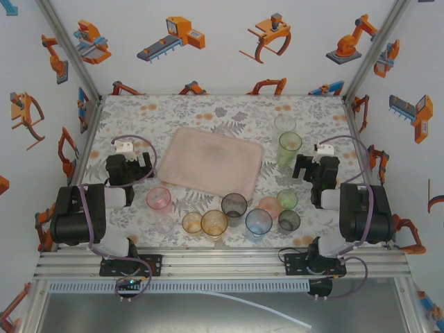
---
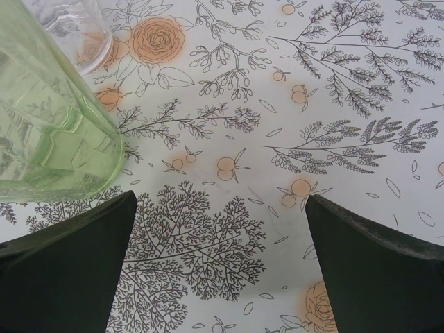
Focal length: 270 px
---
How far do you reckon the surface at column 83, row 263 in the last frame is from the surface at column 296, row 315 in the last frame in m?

0.116 m

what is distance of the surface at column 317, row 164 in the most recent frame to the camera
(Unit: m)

0.169 m

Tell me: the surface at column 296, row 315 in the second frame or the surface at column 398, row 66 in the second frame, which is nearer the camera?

the surface at column 296, row 315 in the second frame

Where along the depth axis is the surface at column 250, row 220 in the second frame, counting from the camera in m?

0.163 m

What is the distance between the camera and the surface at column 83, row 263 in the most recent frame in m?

0.095 m

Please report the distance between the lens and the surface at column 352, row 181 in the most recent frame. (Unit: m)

0.166 m

